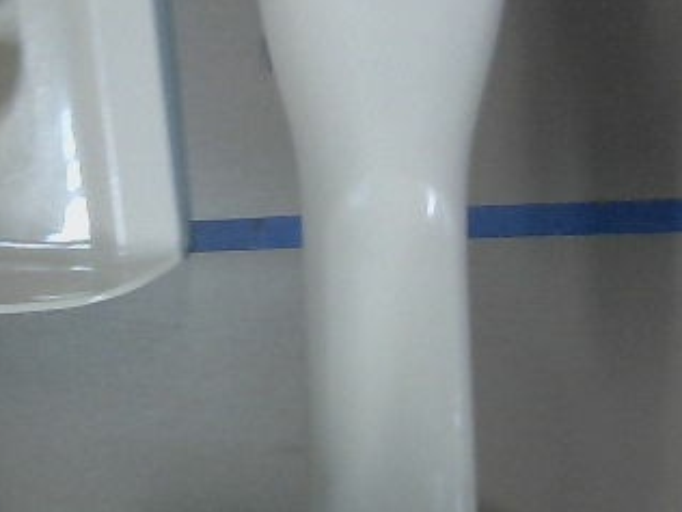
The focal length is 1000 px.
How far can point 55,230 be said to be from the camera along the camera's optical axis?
1.002ft

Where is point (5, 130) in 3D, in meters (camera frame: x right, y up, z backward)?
(-0.101, 0.038, -0.298)

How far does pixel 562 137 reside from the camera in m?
0.296

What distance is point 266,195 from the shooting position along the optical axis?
30.3cm

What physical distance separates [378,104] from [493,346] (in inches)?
7.34

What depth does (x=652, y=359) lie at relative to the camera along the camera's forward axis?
1.025ft

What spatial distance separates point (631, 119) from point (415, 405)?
0.184 meters

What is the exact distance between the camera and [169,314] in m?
0.314

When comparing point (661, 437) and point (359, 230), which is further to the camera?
point (661, 437)

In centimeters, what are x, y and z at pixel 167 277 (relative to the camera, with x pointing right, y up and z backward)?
(-5.4, -0.7, -31.1)

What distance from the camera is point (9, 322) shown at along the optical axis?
31.7cm

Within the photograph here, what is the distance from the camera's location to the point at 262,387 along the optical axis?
0.319 m

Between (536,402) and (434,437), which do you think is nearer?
(434,437)

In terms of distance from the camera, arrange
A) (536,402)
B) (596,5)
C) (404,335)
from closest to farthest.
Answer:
(404,335) < (596,5) < (536,402)

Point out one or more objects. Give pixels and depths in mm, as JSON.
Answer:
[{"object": "white brush", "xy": [387, 199], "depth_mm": 138}]

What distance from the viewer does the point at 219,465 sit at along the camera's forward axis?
327 millimetres

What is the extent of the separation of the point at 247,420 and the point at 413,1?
20.9cm

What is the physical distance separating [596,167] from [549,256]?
30 mm
